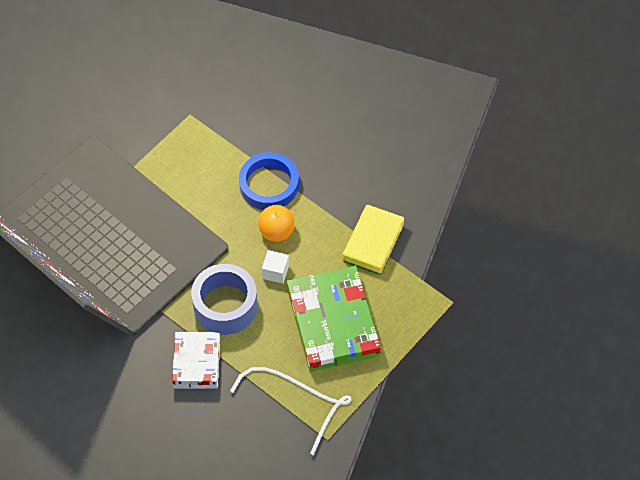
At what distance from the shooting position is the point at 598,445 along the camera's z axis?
10.971 ft

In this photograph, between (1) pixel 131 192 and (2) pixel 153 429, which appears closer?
(2) pixel 153 429

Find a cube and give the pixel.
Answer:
(275, 267)

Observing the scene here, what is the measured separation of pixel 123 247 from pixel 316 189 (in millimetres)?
339

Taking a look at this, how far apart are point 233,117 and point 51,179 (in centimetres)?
33.1

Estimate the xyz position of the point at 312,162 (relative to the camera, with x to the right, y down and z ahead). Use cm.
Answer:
(-1.3, -13.2, 280.6)

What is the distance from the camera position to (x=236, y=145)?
9.269ft

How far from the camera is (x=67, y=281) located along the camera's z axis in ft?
8.348

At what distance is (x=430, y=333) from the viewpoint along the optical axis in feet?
11.412

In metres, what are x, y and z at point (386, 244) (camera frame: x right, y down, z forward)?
(0.108, 0.007, 2.687)

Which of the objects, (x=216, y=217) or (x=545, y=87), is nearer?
(x=216, y=217)

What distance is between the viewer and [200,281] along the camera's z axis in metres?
2.631

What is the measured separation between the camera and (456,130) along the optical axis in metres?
2.837

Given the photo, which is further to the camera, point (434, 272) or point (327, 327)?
point (434, 272)

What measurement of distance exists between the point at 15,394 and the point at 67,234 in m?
0.291

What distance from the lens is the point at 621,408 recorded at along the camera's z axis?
11.108ft

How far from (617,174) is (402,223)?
1.107 m

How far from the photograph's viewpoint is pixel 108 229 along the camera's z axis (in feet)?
8.933
